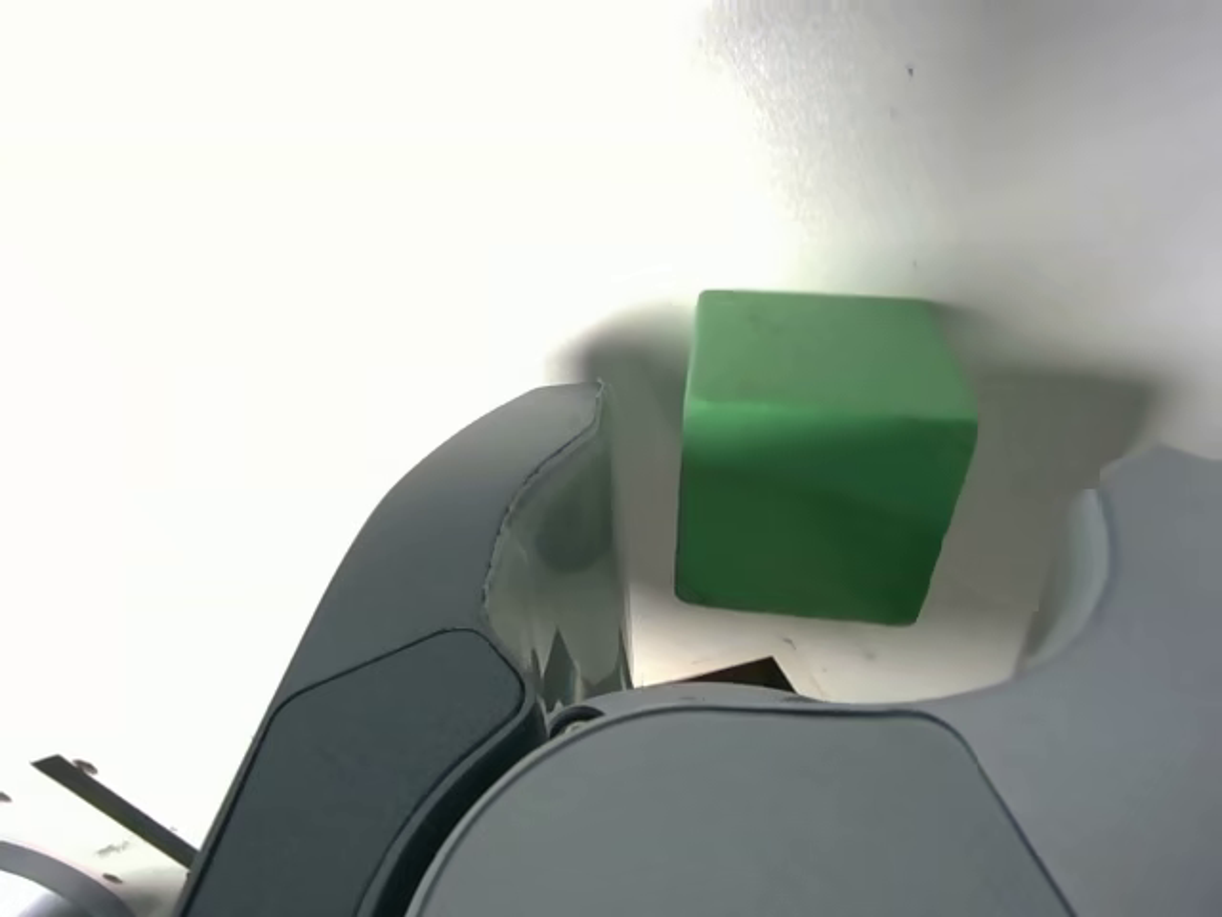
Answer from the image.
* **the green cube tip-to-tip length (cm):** 5.5
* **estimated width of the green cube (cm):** 3.8
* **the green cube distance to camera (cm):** 10.1
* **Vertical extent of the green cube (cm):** 4.5
